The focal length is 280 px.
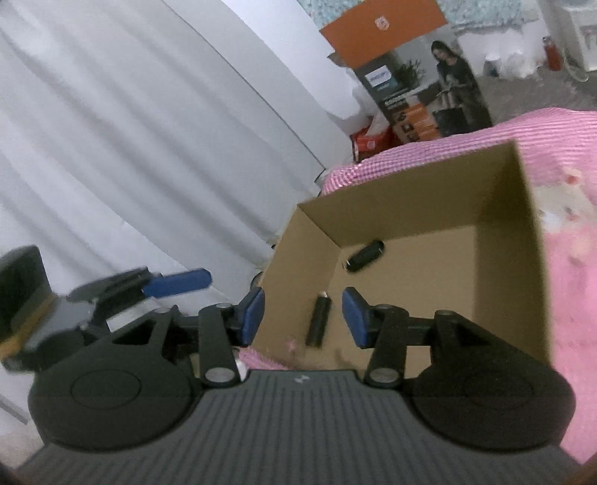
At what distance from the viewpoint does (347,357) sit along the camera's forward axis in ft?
1.073

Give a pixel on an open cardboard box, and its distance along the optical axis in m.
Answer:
(414, 187), 0.300 m

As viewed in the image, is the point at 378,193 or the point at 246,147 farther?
the point at 246,147

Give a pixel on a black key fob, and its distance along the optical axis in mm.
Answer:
[365,256], 399 mm

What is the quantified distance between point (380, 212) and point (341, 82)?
4.674 feet

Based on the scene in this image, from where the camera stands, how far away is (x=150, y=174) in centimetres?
108.0

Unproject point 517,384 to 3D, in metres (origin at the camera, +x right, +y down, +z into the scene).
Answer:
(0.051, 0.035, 0.043)

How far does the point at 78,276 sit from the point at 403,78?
4.978 ft

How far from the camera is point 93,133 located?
2.938 feet

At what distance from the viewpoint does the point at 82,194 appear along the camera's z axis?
845 millimetres

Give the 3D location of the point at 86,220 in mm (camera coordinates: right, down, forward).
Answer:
(-861, -52, 864)

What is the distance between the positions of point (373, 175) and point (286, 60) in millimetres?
1066

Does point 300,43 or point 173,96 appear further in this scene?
point 300,43

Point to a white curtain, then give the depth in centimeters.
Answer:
[131, 149], 100.6 centimeters

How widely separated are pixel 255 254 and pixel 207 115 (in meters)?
0.748

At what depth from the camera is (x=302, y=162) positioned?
159.7 cm

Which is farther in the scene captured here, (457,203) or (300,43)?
(300,43)

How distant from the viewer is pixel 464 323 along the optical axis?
7.7 cm

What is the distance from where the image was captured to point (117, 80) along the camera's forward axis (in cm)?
92.1

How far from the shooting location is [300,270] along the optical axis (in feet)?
1.308
